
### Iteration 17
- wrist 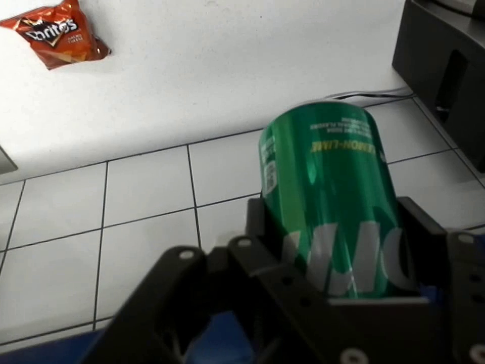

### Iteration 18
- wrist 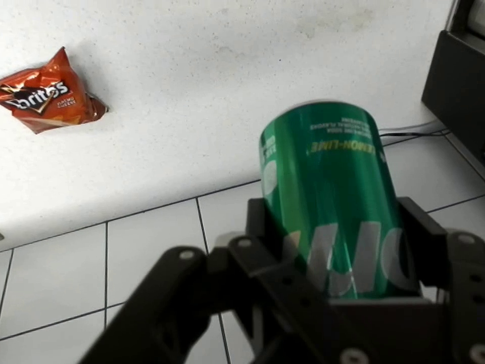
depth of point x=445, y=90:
69.6 cm
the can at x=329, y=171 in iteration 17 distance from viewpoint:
13.6 cm
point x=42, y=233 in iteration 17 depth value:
82.6 cm
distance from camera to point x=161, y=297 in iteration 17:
9.6 cm
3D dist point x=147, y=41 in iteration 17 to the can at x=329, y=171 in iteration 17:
68.8 cm
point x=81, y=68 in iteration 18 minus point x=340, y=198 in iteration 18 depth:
44.0 cm
